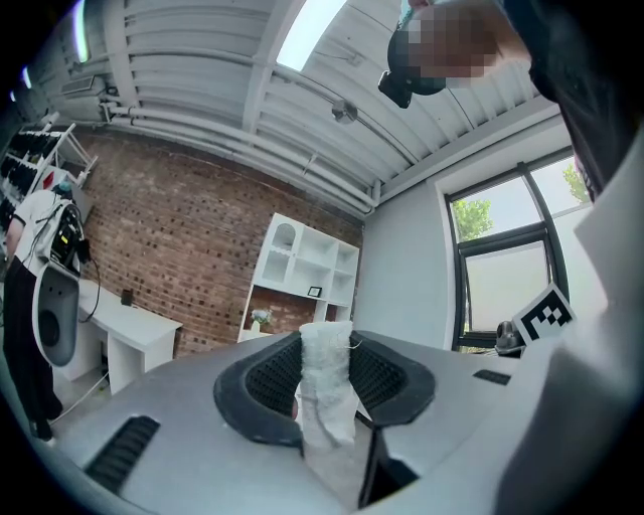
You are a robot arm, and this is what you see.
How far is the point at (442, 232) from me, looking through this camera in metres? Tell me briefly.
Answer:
Close to 1.20 meters.
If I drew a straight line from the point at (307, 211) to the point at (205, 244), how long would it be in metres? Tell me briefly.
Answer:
Approximately 1.18 meters.
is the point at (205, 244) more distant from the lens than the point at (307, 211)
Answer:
no
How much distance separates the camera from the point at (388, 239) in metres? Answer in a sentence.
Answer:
I'd estimate 1.79 meters.
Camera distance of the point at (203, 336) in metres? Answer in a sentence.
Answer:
The depth is 1.07 meters.
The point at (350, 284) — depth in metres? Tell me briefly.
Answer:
1.61 meters, roughly.
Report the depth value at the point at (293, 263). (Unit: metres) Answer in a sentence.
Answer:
Its depth is about 1.29 meters.
